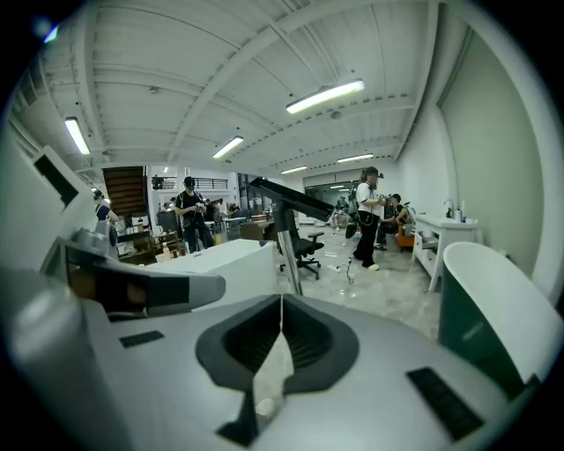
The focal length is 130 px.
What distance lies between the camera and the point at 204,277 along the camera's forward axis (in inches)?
3.85

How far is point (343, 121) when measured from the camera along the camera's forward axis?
2438 mm

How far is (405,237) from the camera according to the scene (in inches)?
78.01

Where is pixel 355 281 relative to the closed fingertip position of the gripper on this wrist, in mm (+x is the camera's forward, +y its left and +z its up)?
(1420, -942, -648)

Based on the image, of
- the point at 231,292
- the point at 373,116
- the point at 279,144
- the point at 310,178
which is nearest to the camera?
the point at 231,292

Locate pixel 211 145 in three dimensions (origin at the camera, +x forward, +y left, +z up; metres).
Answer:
(3.014, 1.920, 2.202)

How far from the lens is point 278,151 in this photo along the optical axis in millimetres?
3983

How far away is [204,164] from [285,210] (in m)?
4.763

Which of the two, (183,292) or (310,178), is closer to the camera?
(183,292)

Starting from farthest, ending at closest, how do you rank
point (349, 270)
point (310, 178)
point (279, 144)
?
1. point (310, 178)
2. point (279, 144)
3. point (349, 270)

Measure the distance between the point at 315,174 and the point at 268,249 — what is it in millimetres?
4220

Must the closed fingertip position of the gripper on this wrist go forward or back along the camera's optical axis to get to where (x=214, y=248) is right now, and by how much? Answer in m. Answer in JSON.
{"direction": "forward", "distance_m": 1.527}

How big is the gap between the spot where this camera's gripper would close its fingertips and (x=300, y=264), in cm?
189.4

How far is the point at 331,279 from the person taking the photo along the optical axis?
1657 mm

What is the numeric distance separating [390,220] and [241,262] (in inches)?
120.33

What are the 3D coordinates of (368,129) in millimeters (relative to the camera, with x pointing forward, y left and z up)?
(2616, -2208, 2536)

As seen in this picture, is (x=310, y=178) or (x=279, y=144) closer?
(x=279, y=144)

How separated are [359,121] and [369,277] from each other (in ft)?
10.751

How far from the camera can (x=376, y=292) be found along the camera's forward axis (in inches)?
48.10

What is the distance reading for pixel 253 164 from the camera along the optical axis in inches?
178.60

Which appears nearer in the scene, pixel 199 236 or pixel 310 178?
pixel 199 236

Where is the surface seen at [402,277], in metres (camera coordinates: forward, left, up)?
(1.348, -1.577, -0.673)

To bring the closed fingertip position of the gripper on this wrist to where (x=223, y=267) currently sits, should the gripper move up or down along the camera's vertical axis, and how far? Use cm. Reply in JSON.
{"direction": "down", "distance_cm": 29.7}

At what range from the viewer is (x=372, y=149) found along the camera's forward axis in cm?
357.2

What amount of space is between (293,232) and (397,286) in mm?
1454

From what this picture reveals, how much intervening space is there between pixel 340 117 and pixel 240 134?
2264mm

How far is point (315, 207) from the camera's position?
0.333 meters
